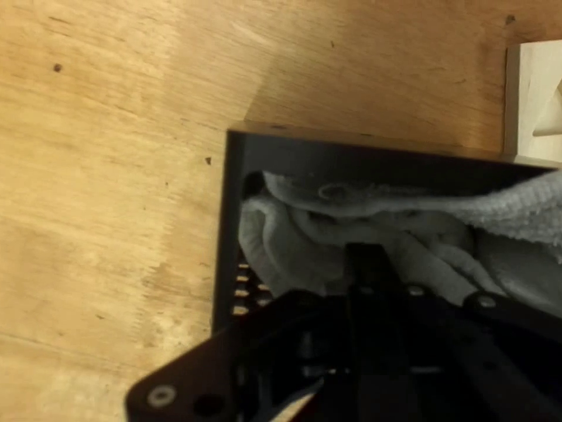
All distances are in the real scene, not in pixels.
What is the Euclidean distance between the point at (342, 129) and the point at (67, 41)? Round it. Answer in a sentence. Going straight from the point at (342, 129) to the point at (67, 41) covers 16 centimetres.
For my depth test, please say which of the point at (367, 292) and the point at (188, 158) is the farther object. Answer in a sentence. Depth comparison of the point at (367, 292) and the point at (188, 158): the farther is the point at (188, 158).
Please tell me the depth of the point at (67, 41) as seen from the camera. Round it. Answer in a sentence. The z-distance from the camera to the point at (67, 41) is 23 centimetres.
